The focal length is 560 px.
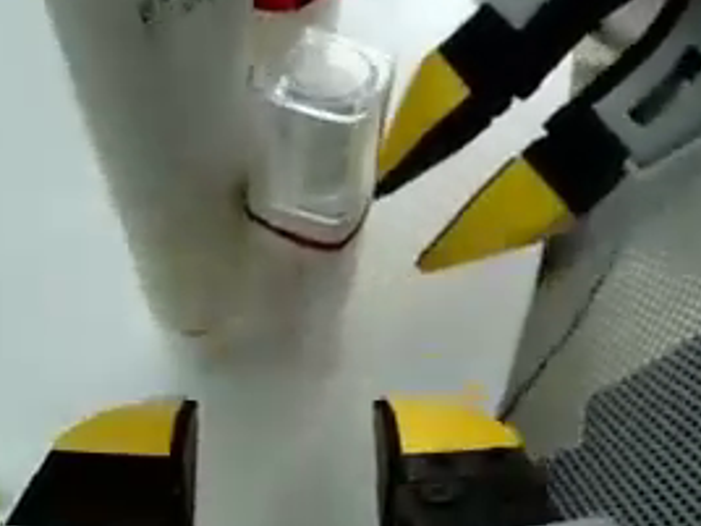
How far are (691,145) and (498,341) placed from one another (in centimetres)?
11.4

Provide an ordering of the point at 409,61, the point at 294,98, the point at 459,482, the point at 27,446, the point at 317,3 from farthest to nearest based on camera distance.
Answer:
the point at 409,61
the point at 27,446
the point at 317,3
the point at 294,98
the point at 459,482

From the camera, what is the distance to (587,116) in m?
0.132

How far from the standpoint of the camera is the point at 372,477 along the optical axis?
18.1 centimetres

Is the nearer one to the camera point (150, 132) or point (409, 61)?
point (150, 132)

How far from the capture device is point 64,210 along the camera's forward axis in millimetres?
219

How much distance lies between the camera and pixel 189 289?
0.478 ft

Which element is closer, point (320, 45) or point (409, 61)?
point (320, 45)

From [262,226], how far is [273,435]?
0.085 meters

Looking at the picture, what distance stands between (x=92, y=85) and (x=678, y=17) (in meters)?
0.140

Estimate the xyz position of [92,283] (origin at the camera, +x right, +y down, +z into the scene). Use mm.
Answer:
(-100, 11, 203)

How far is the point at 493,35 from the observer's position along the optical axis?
0.146m

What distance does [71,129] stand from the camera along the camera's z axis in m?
0.246

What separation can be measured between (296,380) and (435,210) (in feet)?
0.332

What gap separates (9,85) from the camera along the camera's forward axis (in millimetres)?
258

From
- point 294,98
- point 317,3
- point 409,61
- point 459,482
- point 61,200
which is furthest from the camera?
point 409,61

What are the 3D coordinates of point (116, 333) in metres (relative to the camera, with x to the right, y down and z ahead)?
(-0.086, 0.029, 0.193)

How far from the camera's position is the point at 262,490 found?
0.172 m

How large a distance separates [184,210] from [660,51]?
12.5 cm

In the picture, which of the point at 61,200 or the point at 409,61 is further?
the point at 409,61

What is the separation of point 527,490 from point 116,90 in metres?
0.095

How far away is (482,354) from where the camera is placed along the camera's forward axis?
212mm

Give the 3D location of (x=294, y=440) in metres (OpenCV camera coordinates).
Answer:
(-0.017, 0.061, 0.184)
